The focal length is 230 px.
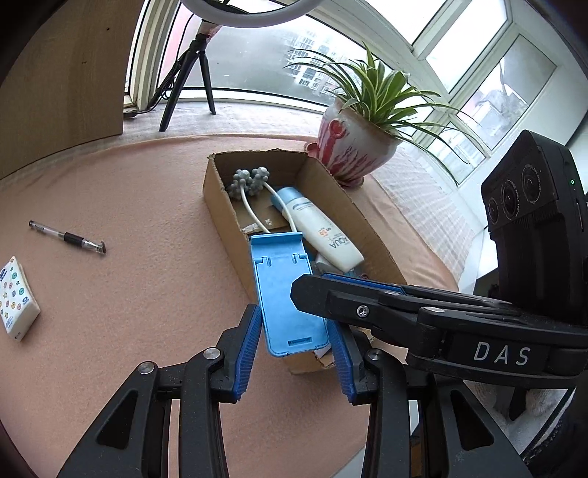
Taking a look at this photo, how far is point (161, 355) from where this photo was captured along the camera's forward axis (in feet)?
0.527

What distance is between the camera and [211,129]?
1.236 feet

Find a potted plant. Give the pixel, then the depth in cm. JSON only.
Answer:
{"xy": [353, 151], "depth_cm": 35.9}

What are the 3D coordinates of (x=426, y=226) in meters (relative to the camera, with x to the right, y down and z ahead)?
(0.365, -0.067, 0.548)

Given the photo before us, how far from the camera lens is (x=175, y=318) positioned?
185mm

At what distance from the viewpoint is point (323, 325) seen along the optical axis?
0.119 metres

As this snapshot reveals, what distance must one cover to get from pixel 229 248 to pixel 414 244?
39.8cm

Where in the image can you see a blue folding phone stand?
[290, 305]

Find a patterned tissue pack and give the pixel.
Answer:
(17,298)

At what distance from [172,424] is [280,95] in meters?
0.770

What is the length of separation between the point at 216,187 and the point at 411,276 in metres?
0.360

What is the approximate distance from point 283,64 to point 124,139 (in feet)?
1.536

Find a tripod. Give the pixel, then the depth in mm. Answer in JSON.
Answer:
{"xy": [185, 72], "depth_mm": 267}

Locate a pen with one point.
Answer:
(68, 237)

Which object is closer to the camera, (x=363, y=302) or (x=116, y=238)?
(x=363, y=302)

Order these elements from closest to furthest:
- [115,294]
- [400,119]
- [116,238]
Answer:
[115,294], [116,238], [400,119]

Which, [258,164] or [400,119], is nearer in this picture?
[258,164]

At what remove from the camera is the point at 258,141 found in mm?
405

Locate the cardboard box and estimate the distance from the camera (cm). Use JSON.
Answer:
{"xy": [228, 228], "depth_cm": 22.1}

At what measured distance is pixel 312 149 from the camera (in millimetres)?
474

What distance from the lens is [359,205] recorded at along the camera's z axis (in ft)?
1.399

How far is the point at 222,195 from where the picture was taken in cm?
21.4

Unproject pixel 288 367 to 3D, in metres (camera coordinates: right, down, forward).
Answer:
(-0.007, 0.116, 0.205)
